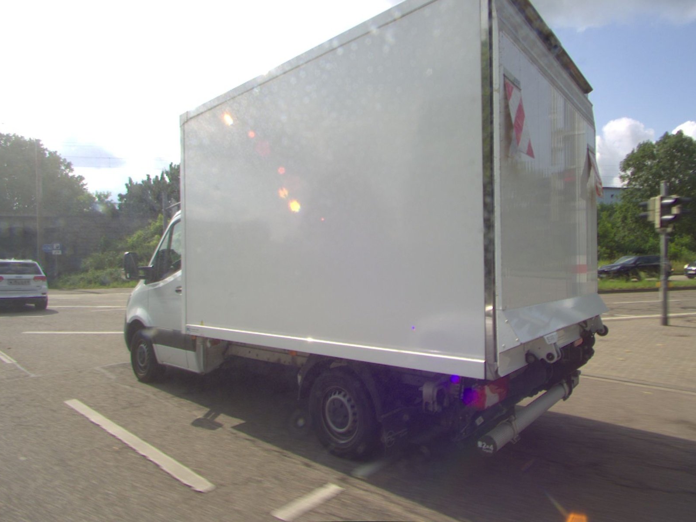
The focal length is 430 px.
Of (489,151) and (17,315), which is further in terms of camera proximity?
(17,315)

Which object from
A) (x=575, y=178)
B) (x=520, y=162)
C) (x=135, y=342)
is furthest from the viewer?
(x=135, y=342)

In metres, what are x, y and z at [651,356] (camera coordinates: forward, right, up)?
(7.52, 5.53, -1.66)

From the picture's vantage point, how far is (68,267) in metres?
40.9

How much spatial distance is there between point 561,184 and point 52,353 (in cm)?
918

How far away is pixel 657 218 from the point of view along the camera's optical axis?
10.4m

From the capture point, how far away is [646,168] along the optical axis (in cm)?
3623

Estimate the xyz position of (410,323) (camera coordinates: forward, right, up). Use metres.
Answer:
(2.63, 0.39, -0.37)

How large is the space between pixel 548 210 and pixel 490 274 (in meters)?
1.25

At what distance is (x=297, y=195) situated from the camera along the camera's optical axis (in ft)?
11.0

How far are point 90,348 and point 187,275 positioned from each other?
5769mm

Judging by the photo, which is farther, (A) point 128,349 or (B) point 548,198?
(A) point 128,349

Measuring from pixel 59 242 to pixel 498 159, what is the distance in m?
40.8

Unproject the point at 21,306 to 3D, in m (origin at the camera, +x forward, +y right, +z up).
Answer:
(17.74, -13.17, -1.75)

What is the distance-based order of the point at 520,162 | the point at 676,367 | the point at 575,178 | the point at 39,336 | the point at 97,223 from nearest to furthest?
the point at 520,162, the point at 575,178, the point at 676,367, the point at 39,336, the point at 97,223

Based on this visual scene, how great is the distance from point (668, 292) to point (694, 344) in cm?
1427

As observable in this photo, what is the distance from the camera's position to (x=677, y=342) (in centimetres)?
870

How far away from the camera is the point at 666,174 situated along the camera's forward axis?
3758cm

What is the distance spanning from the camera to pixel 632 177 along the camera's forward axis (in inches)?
1491

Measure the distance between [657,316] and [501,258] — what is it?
13.3 metres

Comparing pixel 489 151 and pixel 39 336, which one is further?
pixel 39 336

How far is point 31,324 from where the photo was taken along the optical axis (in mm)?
12241

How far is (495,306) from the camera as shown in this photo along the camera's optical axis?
2720 millimetres
